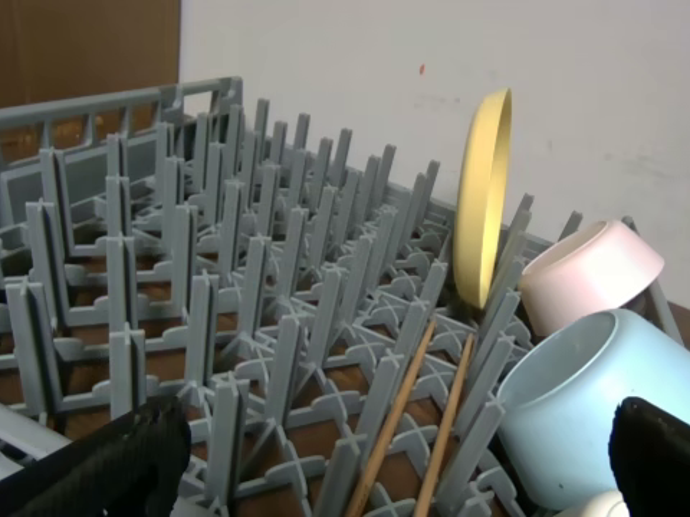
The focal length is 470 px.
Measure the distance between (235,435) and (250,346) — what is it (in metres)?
0.12

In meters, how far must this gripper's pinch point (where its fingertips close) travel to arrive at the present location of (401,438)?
0.19

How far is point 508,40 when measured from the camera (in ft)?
1.68

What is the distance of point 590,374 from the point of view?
0.21 meters

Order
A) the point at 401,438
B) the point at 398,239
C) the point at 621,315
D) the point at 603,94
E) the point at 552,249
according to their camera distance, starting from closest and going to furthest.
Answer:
the point at 621,315
the point at 401,438
the point at 552,249
the point at 398,239
the point at 603,94

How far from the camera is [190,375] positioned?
28.5cm

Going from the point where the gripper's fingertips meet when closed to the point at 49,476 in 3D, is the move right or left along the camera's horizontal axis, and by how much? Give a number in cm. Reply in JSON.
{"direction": "left", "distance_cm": 4.9}

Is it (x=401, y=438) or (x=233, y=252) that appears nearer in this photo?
(x=401, y=438)

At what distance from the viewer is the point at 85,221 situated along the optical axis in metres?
0.41

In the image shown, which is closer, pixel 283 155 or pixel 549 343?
pixel 549 343

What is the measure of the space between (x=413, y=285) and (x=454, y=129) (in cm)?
25.8

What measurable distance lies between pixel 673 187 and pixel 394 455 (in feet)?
1.51

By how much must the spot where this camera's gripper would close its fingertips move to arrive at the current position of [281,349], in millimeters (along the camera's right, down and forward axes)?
(-42, 14, 153)

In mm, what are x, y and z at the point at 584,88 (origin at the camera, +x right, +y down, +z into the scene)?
(270, -192, 499)

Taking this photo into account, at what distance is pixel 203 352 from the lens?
0.27 m

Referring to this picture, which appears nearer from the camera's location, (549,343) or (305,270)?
(549,343)

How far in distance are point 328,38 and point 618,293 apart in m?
0.47

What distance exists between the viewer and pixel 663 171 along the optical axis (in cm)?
49.8

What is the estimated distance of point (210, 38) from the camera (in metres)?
0.66

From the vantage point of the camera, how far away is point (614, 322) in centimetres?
23.1

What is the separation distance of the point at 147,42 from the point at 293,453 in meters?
0.59

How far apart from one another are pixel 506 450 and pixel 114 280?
234 millimetres

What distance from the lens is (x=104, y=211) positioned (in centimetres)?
42.4

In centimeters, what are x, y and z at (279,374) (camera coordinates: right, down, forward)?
(-3.4, 6.2, 25.5)

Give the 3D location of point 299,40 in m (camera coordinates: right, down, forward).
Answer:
(-0.057, -0.282, 0.613)

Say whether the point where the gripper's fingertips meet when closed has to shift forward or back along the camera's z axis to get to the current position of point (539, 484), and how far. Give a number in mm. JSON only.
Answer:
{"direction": "forward", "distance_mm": 128}

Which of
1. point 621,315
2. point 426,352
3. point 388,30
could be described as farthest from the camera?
point 388,30
